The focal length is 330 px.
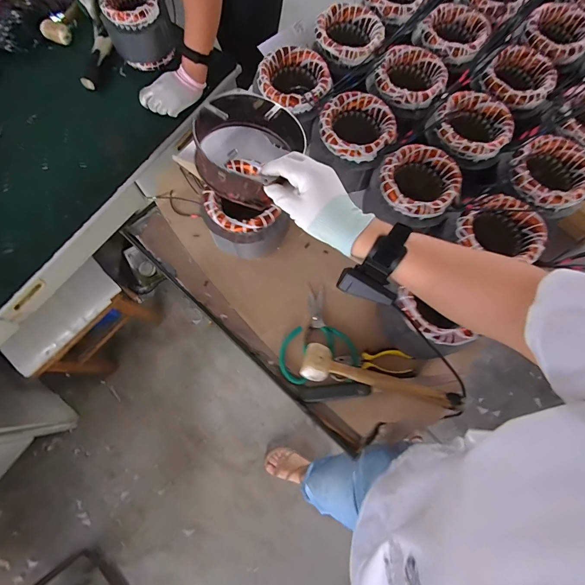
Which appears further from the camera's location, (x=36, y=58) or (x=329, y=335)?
(x=36, y=58)

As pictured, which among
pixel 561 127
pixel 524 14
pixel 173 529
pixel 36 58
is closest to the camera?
pixel 561 127

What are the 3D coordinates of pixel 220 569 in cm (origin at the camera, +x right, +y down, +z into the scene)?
(-27.4, 106.2, 126.6)

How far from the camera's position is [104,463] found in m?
1.357

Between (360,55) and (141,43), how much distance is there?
57.2 cm

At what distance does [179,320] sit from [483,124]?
4.454ft

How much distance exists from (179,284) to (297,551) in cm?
113.3

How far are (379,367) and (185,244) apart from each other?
0.440 meters

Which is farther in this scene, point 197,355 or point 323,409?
point 197,355

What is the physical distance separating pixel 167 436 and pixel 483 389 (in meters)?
1.355

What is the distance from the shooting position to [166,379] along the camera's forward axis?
4.642 feet

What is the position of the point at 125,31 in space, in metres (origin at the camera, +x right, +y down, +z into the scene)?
(-0.406, -0.633, 0.801)

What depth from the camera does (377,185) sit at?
590mm

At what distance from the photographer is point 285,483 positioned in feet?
4.209

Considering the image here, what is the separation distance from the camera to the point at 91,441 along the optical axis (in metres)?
1.360

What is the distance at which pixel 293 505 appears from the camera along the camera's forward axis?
1.254 metres

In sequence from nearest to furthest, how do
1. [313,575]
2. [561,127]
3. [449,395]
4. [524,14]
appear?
[449,395] < [561,127] < [524,14] < [313,575]

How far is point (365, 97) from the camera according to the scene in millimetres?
609

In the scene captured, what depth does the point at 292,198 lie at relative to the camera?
40.0cm

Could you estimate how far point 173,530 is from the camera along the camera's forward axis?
1310 mm

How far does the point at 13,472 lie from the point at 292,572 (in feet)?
3.825

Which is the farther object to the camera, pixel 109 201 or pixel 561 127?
pixel 109 201

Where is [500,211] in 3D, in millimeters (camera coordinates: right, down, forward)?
(365, -143, 580)
